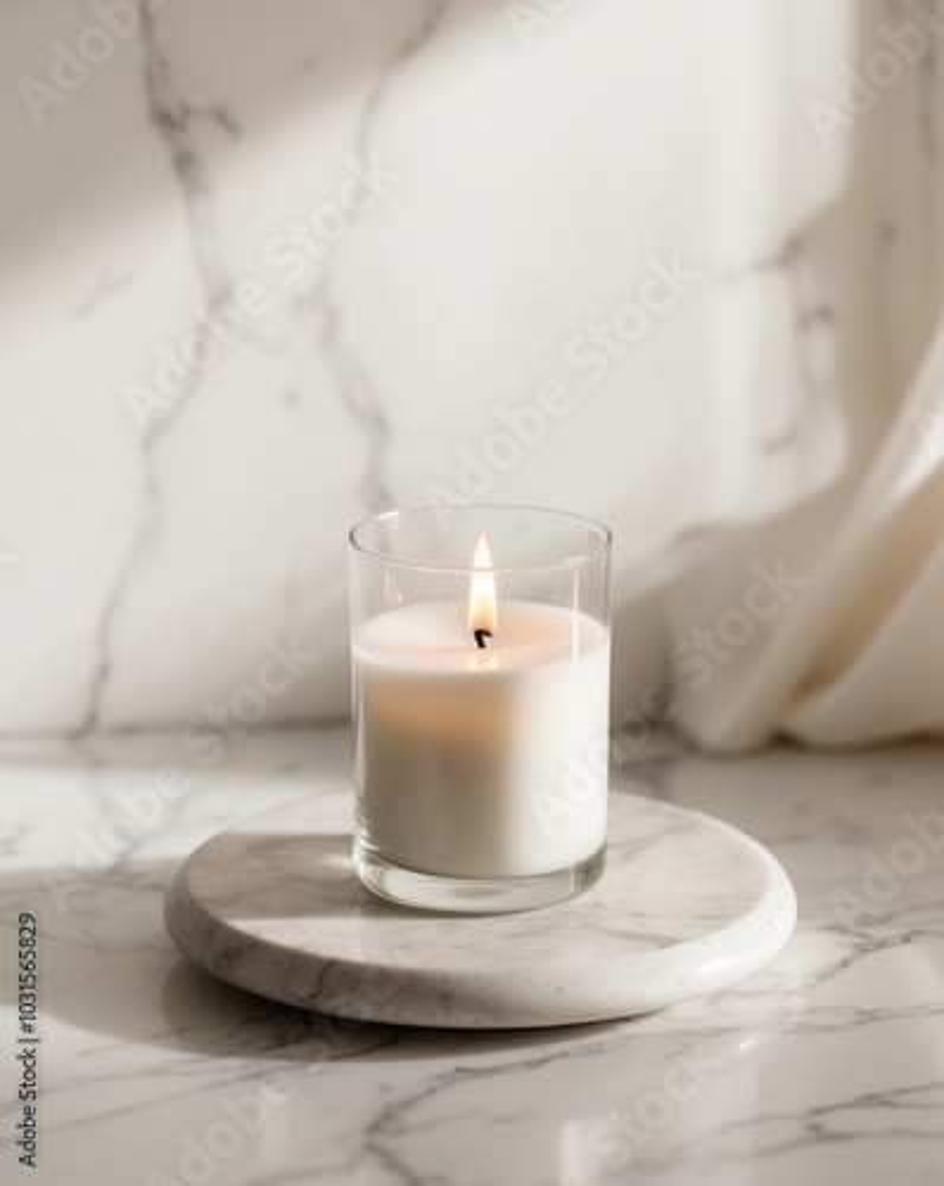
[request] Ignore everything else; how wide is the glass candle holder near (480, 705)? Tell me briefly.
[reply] Around 7.2 cm, I'd say.
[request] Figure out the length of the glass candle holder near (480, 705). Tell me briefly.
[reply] 11.6 cm, roughly.
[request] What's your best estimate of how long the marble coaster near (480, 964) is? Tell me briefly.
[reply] Estimated 17.7 cm.
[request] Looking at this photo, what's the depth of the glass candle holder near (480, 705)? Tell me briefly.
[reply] 88.5 cm or so.
